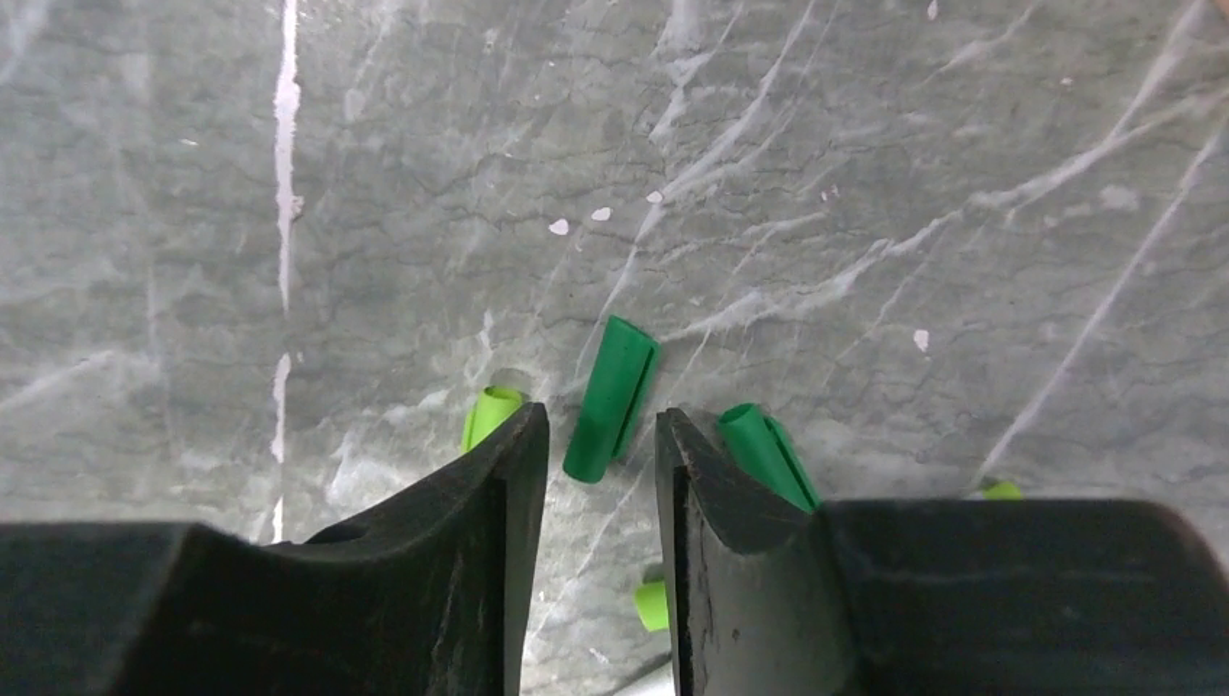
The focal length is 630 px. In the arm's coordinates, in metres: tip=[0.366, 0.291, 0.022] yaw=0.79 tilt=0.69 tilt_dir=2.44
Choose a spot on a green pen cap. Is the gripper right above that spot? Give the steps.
Green pen cap: at (609, 399)
Where the gripper would land: (605, 413)
Gap right in the image ≈ 0.001 m
Gap up in the image ≈ 0.004 m
Image right, in the arm's axes = (cos(yaw), sin(yaw)) = (cos(0.79), sin(0.79)) = (0.704, 0.710)
Image up, in the arm's axes = (-sin(yaw), cos(yaw)) = (-0.710, 0.704)
Move = gap right × image right + gap up × image up = 0.001 × (0.704, 0.710) + 0.004 × (-0.710, 0.704) = (-0.002, 0.004) m
New position = tip + move = (0.366, 0.291) + (-0.002, 0.004) = (0.364, 0.295) m
Distance to move = √((-0.002)² + 0.004²) = 0.004 m
Lined up (within 0.02 m)? 0.004 < 0.02, so yes
